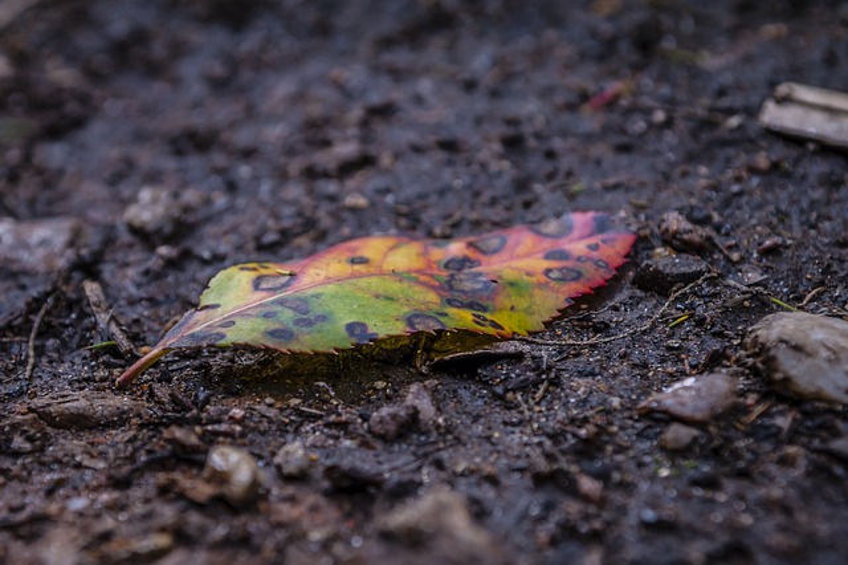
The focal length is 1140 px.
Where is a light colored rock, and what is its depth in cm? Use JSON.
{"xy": [693, 398], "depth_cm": 16.1}
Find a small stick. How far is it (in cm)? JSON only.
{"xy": [33, 338], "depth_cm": 19.1}
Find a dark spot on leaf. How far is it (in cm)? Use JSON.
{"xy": [469, 283], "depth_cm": 18.0}
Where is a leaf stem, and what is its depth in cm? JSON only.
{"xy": [141, 366], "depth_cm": 17.3}
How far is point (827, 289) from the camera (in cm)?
18.0
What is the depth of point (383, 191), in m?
0.22
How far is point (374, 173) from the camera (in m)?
0.23
